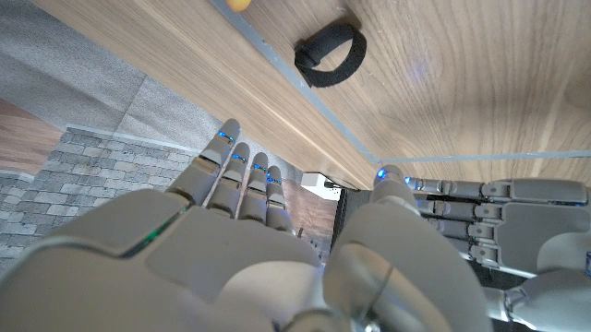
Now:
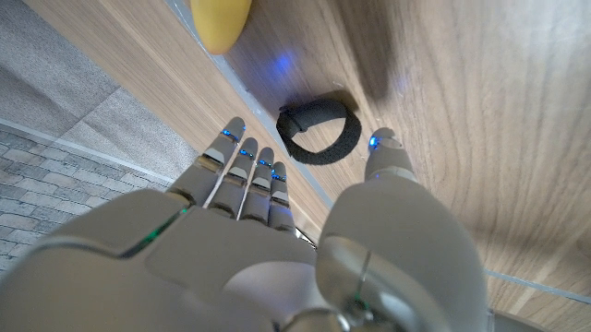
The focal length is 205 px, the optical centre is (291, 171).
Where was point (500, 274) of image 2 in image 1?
[510, 154]
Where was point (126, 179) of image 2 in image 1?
[171, 157]
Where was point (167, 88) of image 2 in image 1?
[191, 63]
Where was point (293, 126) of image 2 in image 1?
[308, 62]
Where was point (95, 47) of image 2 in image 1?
[123, 43]
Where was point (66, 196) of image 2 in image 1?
[133, 179]
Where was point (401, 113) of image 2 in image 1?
[397, 19]
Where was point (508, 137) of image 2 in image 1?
[488, 11]
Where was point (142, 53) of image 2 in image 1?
[167, 35]
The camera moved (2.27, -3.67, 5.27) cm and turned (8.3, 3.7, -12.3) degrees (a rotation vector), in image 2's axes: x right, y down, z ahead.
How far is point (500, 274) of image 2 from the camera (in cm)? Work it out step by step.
Same point in image 1: (510, 154)
Lens distortion: small, but non-square pixels can throw off triangulation
Depth ≈ 27.5 cm
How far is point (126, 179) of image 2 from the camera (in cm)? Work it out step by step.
Same point in image 1: (171, 157)
Lens distortion: small
With the camera's turn undone = (171, 157) rotated by (-8.3, -3.7, 12.3) degrees = (157, 159)
Shift in x = 157 − 126 = 31 px
Pixels from centre = 157 − 291 = -134 px
Depth = (focal length × move right − pixels from centre × move ahead) ÷ shift = (205 × 2.27 − (-134) × 5.27) ÷ 31 = (465.35 − (-706.18)) ÷ 31 = 1171.53 ÷ 31 = 37.8 cm
